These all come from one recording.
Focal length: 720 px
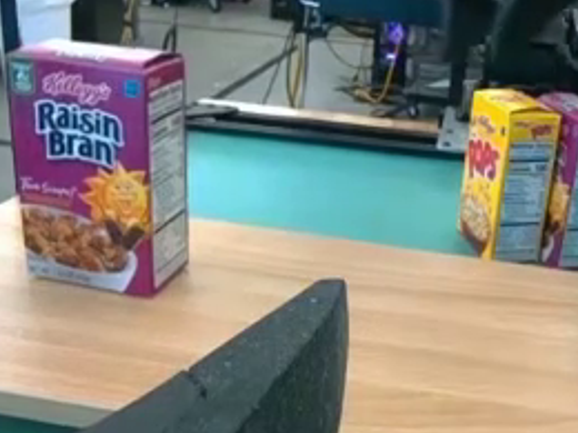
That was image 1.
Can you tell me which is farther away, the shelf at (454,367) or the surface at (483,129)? surface at (483,129)
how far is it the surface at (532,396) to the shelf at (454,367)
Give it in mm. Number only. 39
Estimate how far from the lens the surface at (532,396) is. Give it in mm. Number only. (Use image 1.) 306
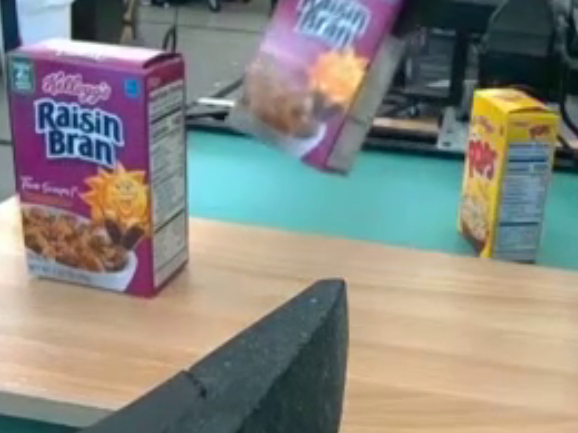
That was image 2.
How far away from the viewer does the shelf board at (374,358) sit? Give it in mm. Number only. 339
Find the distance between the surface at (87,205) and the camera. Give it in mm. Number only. 382
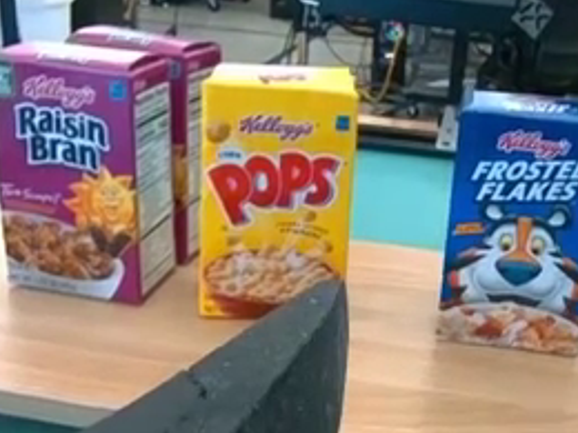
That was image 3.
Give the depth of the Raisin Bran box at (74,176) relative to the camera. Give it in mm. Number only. 374
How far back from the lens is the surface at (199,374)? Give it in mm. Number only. 77
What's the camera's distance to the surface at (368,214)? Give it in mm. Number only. 579
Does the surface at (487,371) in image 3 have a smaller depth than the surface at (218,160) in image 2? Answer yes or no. Yes
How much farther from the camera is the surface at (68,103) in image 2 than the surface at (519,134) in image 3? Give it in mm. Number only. 56
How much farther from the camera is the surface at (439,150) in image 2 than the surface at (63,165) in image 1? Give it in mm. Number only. 363
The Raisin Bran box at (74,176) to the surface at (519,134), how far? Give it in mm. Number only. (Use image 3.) 215
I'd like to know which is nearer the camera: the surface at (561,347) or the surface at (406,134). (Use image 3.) surface at (561,347)
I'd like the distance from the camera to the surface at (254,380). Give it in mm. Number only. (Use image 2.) 75
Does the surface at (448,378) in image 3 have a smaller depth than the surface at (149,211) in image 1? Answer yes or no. Yes
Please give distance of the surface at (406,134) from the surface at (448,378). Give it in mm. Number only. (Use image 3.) 476
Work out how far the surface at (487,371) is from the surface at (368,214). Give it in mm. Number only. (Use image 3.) 265
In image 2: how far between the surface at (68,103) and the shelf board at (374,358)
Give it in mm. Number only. 189
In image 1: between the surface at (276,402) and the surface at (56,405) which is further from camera surface at (56,405)
